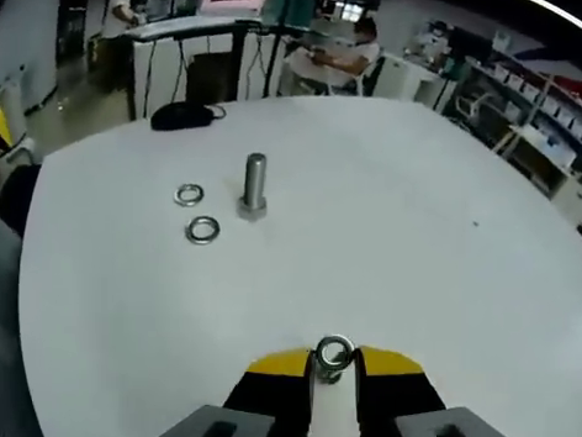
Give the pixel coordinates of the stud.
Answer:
(254, 185)

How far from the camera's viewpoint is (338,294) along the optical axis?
222 millimetres

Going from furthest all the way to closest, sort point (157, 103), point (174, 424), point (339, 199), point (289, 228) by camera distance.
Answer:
point (157, 103), point (339, 199), point (289, 228), point (174, 424)

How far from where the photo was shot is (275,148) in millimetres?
389

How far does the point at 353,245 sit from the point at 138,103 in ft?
6.580

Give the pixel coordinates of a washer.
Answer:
[336,352]

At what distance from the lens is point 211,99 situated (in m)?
2.025

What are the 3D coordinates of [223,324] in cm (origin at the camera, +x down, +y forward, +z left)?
(8.0, 18.7, 5.4)

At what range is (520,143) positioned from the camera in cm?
323.3

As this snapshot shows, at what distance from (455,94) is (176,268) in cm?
554.4

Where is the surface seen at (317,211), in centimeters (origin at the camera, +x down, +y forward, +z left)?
(-0.8, 29.9, -3.0)

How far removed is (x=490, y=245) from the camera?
12.31 inches

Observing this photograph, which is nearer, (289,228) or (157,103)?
(289,228)

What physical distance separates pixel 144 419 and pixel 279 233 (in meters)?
0.211

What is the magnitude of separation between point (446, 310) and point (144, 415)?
287mm

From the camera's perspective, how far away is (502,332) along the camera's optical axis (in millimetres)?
202

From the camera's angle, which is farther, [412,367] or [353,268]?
[353,268]

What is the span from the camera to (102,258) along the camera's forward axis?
204mm

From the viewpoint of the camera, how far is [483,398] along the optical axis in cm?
14.7
